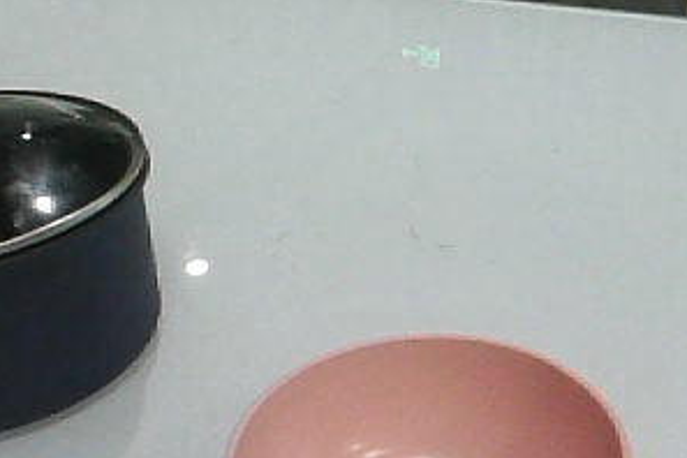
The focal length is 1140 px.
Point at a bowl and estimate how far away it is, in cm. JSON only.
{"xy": [410, 419], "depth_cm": 43.9}
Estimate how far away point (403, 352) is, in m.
0.436
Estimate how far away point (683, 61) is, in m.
0.824
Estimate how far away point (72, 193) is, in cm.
48.2
